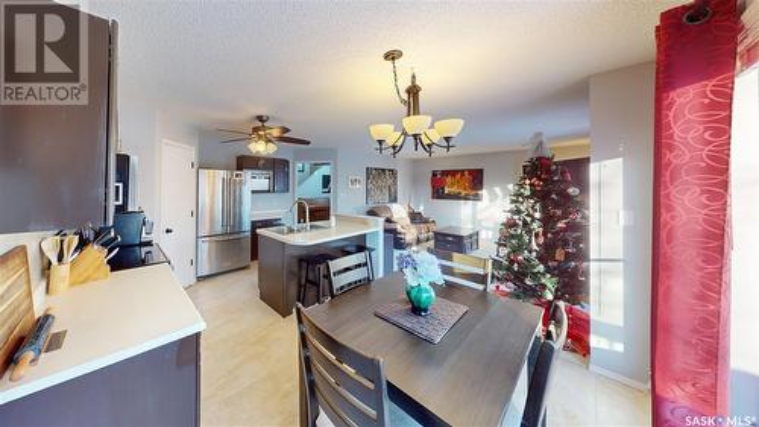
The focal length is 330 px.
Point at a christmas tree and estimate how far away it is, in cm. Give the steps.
Location: (547, 242)
Edge pixels: (533, 137), (566, 347)
Apparent size = √((566 - 533)² + (347 - 137)²) = 213 px
Actual size ≈ 204.1 cm
Depth = focal length × actual size / apparent size = 330 × 204.1 / 213 = 316.2 cm
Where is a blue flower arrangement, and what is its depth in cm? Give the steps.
Location: (419, 278)
Edge pixels: (416, 251), (425, 315)
Apparent size = √((425 - 416)² + (315 - 251)²) = 65 px
Actual size ≈ 34.6 cm
Depth = focal length × actual size / apparent size = 330 × 34.6 / 65 = 175.7 cm
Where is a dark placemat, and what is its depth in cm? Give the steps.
Location: (424, 322)
Edge pixels: (375, 313), (460, 318)
Apparent size = √((460 - 375)² + (318 - 313)²) = 85 px
Actual size ≈ 44.7 cm
Depth = focal length × actual size / apparent size = 330 × 44.7 / 85 = 173.5 cm
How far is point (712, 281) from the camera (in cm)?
167.7
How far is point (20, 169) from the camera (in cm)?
107.4
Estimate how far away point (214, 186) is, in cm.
439.3
